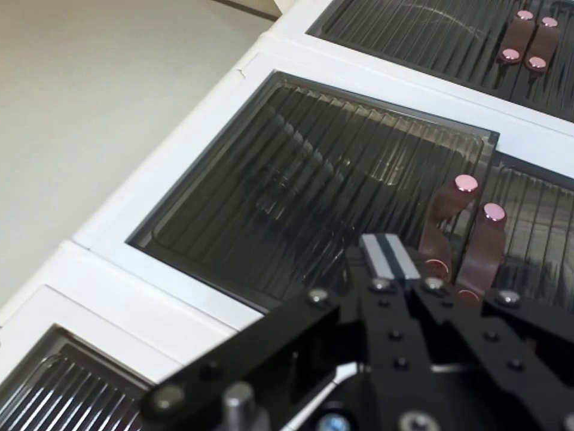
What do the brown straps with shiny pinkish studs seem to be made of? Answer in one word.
Leather
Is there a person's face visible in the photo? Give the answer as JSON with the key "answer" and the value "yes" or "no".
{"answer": "no"}
Please tell me the depth of the brown strap handles at (479,257) as seen from the camera.
About 26.8 cm
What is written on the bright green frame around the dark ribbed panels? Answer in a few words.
The frame is white, not green.
